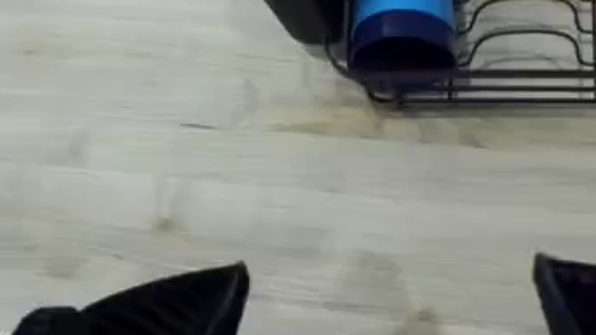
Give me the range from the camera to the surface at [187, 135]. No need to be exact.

about 54cm

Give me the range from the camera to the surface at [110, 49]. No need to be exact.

about 59cm

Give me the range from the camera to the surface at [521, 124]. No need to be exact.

about 48cm

